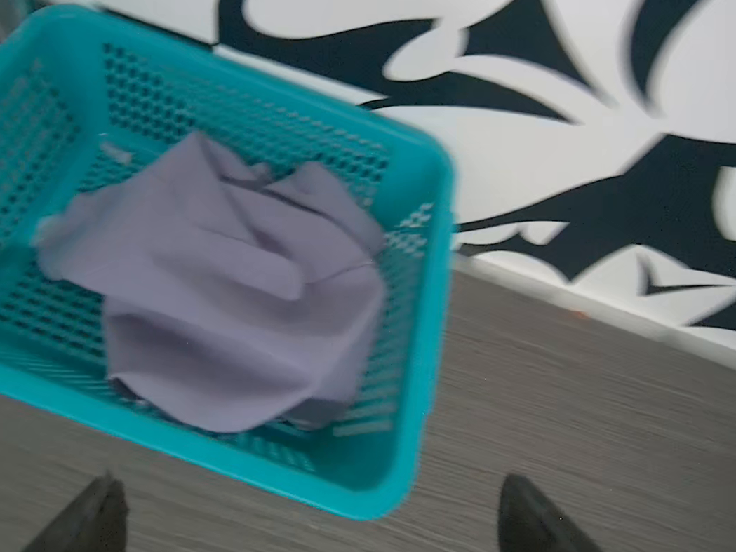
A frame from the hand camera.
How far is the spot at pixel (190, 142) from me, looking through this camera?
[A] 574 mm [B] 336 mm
[B] 336 mm
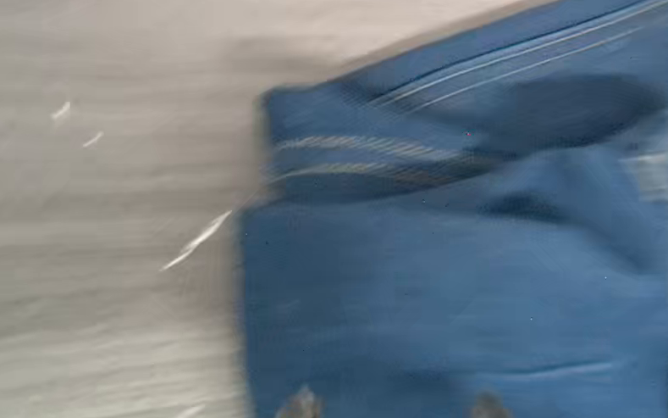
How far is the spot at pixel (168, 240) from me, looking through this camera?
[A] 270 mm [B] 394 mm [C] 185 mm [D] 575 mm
[C] 185 mm
